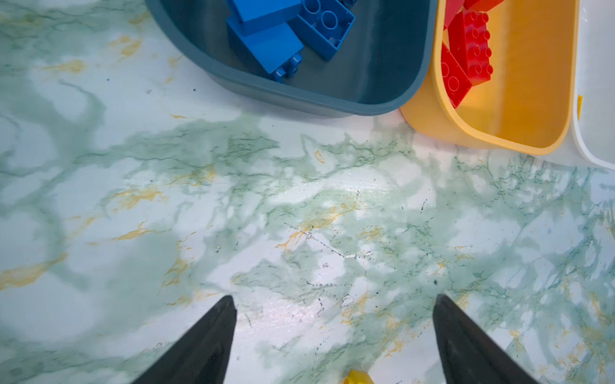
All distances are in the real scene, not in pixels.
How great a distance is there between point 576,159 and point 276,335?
0.335 meters

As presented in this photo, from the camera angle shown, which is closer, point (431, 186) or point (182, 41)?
point (182, 41)

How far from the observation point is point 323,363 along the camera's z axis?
21.1 cm

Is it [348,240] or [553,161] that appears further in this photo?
[553,161]

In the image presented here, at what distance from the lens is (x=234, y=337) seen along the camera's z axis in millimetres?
192

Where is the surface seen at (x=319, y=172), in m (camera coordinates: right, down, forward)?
(0.012, -0.016, 0.200)

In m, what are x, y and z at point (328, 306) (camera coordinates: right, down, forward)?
(0.020, 0.090, 0.209)

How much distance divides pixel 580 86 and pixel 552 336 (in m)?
0.322

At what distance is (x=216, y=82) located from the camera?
176mm

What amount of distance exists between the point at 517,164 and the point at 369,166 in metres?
0.204

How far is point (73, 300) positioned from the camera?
0.167 meters

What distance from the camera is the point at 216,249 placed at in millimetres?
184

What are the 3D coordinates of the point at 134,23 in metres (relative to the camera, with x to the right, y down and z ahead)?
(-0.114, -0.105, 0.162)

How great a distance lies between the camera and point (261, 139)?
0.187 meters

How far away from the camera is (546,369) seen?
28.8cm

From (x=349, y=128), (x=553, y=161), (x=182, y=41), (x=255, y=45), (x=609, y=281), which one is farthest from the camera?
(x=609, y=281)

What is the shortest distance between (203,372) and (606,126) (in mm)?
475

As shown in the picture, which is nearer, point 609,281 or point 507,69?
point 507,69

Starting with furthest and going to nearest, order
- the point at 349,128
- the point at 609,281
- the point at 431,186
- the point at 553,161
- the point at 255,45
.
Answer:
1. the point at 609,281
2. the point at 553,161
3. the point at 431,186
4. the point at 349,128
5. the point at 255,45

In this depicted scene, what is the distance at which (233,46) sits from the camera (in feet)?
0.542

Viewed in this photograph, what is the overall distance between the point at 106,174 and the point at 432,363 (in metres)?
0.316

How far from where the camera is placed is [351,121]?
20.4cm

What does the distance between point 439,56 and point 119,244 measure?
24.0 centimetres
